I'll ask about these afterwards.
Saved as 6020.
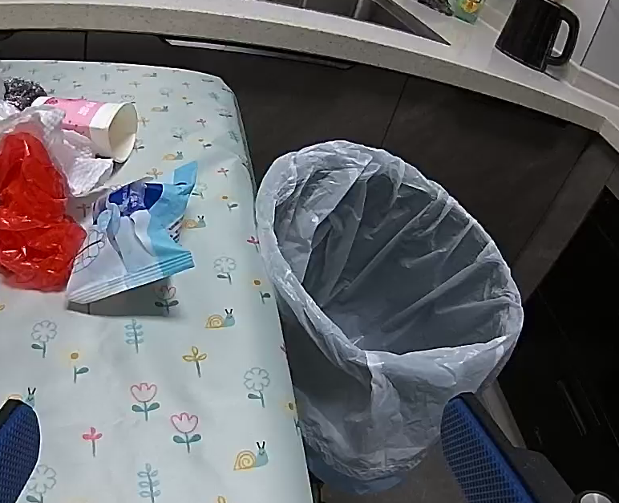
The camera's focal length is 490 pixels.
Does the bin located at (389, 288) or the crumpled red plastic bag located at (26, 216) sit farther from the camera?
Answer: The bin
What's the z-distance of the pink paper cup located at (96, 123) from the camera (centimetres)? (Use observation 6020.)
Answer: 36.1 centimetres
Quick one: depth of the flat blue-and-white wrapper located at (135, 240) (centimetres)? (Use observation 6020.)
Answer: 28.2 centimetres
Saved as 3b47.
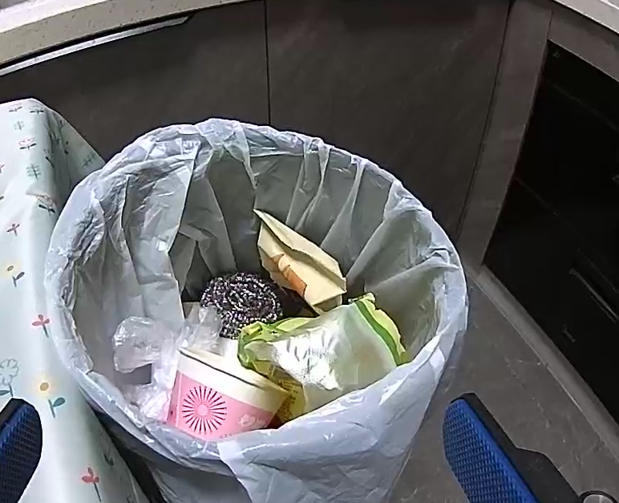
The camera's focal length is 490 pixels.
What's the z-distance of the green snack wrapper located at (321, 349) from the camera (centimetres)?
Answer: 25.2 centimetres
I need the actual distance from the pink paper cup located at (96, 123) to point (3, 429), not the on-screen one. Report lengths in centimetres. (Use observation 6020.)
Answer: 32.8 centimetres
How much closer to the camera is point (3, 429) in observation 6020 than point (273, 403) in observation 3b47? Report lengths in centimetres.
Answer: 25.9 centimetres
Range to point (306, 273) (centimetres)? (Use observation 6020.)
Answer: 57.2 centimetres
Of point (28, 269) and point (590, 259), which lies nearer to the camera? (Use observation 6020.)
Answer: Point (28, 269)
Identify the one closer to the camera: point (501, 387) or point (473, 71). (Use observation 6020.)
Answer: Point (473, 71)
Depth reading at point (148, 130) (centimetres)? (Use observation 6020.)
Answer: 47.0 centimetres
